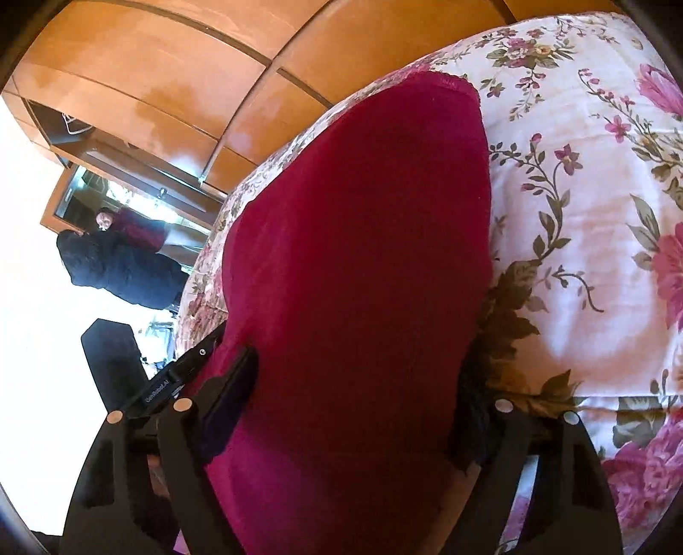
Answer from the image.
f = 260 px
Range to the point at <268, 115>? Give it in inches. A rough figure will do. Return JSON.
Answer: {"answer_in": 19}
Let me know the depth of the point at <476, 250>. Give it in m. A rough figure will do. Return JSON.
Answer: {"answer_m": 0.09}
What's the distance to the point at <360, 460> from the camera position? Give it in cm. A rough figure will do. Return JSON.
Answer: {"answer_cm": 8}
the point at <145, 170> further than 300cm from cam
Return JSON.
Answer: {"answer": false}
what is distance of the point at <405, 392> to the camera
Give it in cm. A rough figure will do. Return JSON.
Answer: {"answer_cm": 8}
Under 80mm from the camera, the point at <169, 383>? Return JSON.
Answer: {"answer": false}
